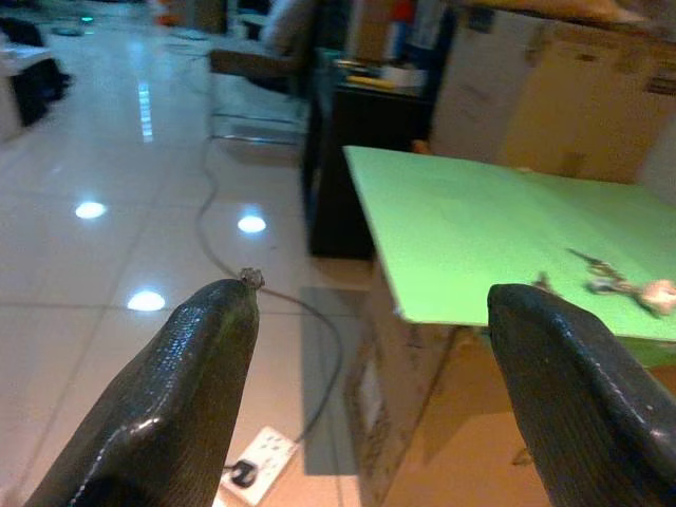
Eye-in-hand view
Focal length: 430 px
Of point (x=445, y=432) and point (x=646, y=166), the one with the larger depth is point (x=646, y=166).
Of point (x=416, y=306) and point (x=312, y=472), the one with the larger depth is point (x=312, y=472).
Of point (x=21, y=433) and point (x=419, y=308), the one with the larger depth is point (x=21, y=433).
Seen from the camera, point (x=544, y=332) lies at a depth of 77mm.
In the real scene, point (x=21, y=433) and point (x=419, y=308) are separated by 805mm, point to point.
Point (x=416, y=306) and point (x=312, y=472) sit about 579mm from each other.
